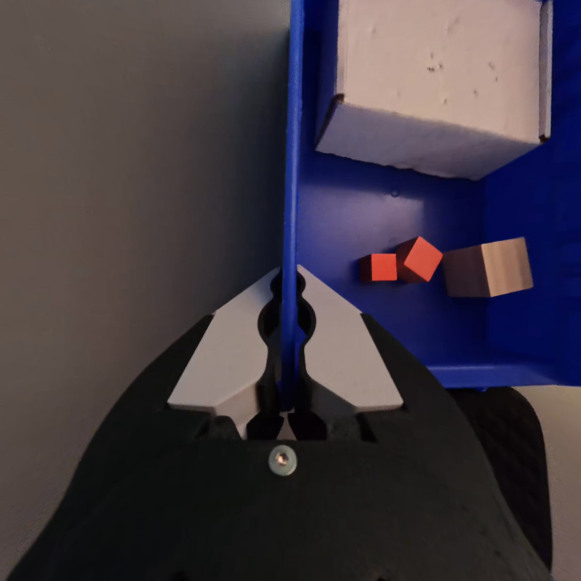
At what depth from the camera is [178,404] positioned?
0.065 meters

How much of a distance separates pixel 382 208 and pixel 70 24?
0.264m

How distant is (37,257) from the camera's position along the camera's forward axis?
0.164 m

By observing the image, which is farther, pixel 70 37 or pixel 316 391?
pixel 70 37

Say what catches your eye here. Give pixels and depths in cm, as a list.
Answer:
- blue bin [290, 126]: 10.2 cm

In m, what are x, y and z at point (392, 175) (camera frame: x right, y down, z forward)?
(0.086, -0.097, 0.206)

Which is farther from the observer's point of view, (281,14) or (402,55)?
(281,14)

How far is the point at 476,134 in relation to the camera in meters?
0.163

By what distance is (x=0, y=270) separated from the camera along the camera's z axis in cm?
16.0

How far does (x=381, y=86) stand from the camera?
148 millimetres

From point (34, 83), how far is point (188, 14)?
0.399 ft

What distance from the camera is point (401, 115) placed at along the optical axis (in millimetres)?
151

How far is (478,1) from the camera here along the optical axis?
0.532 feet

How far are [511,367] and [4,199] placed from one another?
1.217ft

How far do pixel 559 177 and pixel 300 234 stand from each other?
0.614 feet

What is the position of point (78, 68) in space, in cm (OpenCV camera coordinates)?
(-15.1, -15.7, 17.3)

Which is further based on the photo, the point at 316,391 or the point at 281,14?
the point at 281,14

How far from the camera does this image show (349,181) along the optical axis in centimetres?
19.9
